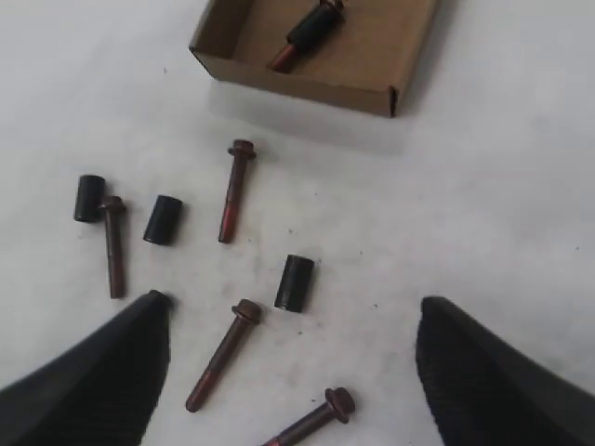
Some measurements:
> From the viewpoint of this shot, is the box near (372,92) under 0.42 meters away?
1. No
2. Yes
2. Yes
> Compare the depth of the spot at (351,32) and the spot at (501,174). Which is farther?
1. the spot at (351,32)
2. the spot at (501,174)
1. the spot at (351,32)
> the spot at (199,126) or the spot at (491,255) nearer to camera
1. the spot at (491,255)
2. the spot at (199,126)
1. the spot at (491,255)
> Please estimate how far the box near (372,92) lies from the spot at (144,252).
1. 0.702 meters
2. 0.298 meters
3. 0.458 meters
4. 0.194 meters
4. 0.194 meters
